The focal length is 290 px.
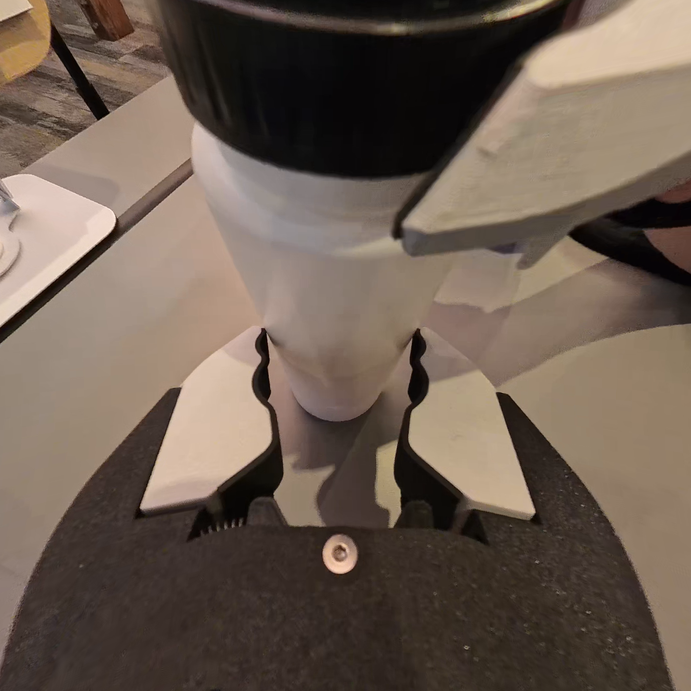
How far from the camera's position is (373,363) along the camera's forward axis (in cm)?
11.2

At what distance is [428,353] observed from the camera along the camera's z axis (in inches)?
4.26

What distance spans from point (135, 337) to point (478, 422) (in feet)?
0.90

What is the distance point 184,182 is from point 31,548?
35.0 cm

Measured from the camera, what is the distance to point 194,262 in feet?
0.94

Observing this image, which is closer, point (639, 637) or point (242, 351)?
point (639, 637)

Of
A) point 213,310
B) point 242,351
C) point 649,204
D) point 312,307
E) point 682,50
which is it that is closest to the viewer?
point 682,50

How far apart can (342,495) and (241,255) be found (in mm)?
181

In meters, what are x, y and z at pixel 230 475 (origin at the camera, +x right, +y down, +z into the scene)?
(-0.025, 0.029, 0.065)

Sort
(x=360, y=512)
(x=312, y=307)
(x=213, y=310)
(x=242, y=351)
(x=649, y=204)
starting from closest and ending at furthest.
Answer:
(x=312, y=307)
(x=242, y=351)
(x=649, y=204)
(x=360, y=512)
(x=213, y=310)

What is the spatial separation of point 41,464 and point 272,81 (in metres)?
0.29

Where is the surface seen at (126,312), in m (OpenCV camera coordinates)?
(-0.193, -0.029, 0.260)

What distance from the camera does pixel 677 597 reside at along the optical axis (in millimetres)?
178

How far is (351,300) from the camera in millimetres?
70

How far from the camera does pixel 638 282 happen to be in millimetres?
281

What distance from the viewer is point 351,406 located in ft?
0.55

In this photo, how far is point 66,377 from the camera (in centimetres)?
23.3

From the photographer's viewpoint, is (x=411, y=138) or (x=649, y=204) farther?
(x=649, y=204)

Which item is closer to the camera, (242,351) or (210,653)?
(210,653)

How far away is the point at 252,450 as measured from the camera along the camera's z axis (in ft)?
0.23

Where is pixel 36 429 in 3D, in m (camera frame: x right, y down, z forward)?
(-0.227, 0.062, 0.216)

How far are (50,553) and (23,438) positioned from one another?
245mm

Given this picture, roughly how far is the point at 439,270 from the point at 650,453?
263mm
